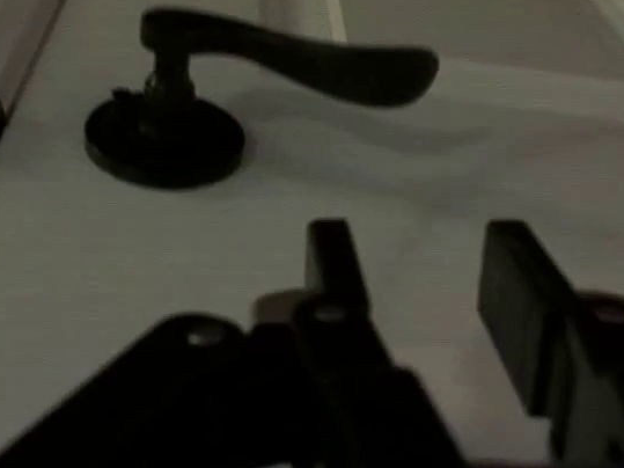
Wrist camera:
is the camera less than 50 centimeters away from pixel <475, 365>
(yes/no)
Yes.
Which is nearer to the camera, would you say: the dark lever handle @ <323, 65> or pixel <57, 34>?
dark lever handle @ <323, 65>
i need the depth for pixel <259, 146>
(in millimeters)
320
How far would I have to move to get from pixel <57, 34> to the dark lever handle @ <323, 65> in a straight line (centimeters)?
14.9
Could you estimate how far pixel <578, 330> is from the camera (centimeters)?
12.8
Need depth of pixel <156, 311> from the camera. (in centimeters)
24.6
